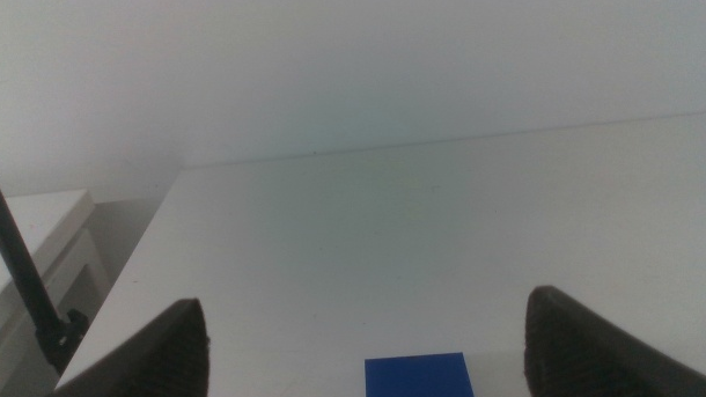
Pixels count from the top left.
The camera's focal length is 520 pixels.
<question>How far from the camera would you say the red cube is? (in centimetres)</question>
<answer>I don't see the red cube anywhere in the frame.</answer>
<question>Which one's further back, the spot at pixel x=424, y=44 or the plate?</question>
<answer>There isn't a plate in this view.</answer>
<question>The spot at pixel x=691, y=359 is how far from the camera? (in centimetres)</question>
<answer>31.0 centimetres</answer>
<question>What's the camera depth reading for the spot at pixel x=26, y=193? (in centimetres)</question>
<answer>65.2 centimetres</answer>
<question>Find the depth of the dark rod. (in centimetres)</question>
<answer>44.9 centimetres</answer>
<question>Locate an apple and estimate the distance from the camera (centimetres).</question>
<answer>I can't find the apple in this picture.</answer>
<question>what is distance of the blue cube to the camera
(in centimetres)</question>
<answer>25.6 centimetres</answer>
